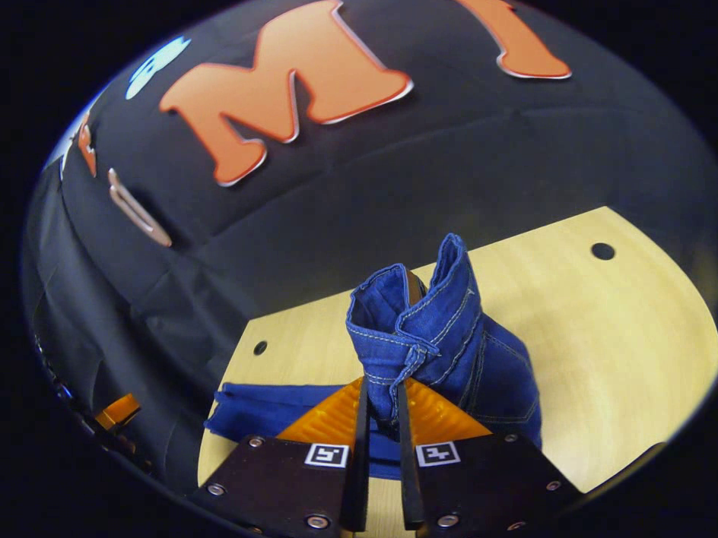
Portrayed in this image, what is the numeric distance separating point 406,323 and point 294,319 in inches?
23.64

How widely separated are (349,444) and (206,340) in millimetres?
877

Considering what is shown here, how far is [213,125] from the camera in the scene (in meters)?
0.29

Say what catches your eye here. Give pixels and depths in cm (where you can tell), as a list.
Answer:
- table (619, 337)
- jeans (436, 337): 11.7 cm

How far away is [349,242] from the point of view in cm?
49.2

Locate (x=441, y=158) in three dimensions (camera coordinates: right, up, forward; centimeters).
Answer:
(12.9, 20.4, 33.9)

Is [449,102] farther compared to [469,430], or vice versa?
[449,102]

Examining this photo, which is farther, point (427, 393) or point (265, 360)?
point (265, 360)

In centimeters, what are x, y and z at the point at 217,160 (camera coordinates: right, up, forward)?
(-25.7, 22.0, 34.2)

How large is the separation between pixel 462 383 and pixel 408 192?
14.04 inches

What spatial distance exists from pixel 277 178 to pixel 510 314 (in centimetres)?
47.1

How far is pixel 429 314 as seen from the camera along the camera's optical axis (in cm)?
11.9

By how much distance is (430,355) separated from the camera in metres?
0.12

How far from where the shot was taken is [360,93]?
0.854 ft

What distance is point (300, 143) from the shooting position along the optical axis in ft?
1.07

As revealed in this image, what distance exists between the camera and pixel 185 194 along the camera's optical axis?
15.66 inches

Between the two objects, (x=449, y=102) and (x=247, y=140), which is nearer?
(x=449, y=102)

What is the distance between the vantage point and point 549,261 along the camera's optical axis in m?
0.38
